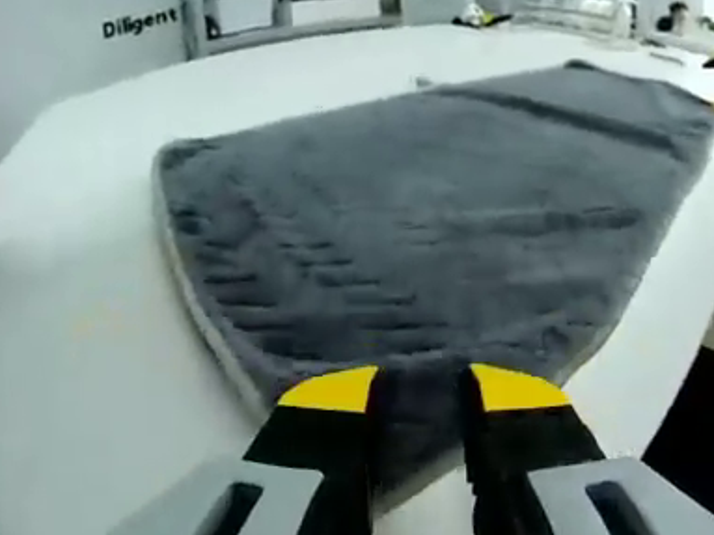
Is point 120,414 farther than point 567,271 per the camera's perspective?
No

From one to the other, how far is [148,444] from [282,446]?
81mm

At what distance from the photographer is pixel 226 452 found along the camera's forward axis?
12.8 centimetres

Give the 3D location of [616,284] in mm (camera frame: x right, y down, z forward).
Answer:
(122, 13, 161)

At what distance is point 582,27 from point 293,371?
1.37m

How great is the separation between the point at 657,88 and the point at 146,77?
3.663 ft

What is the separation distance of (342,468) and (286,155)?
26.6 centimetres

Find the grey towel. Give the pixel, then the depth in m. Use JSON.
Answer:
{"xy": [431, 226], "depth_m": 0.215}

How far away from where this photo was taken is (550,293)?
16.3cm

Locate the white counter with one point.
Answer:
[58,310]

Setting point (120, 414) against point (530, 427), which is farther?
point (120, 414)

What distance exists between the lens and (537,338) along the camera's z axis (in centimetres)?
14.2

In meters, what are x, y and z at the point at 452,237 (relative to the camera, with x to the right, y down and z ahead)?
(0.050, -0.015, 0.205)

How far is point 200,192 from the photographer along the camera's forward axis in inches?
10.36

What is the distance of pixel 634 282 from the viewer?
0.16m

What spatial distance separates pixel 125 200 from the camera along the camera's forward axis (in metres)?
0.28

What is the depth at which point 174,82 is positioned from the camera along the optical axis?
2.207 feet

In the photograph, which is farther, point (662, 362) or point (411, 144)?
point (411, 144)

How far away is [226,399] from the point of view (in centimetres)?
14.5
